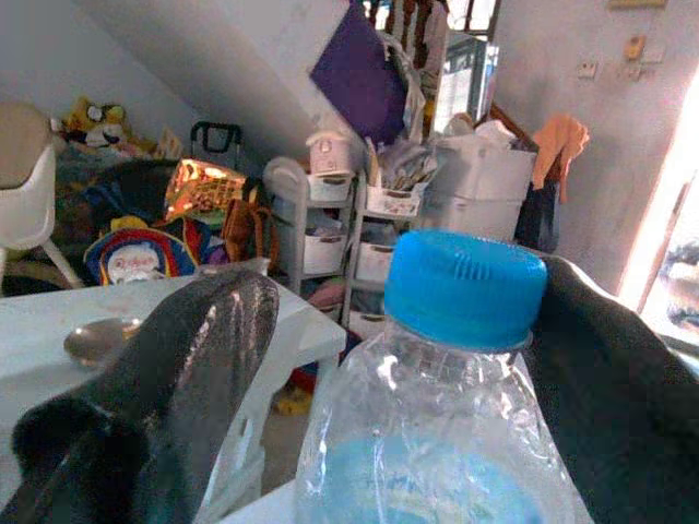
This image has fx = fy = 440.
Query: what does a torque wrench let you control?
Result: how tightly a bolt or nut is turned
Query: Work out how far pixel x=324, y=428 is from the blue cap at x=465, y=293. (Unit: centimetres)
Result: 6.1 centimeters
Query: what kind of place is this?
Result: it looks like a cluttered room in a home, with storage under a sloping ceiling or staircase.
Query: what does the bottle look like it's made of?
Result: clear plastic
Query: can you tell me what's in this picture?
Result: a clear bottle with a blue lid is up close between two dark gripper fingers, with a white table, a metal spoon-like object, bags and storage shelves behind it.
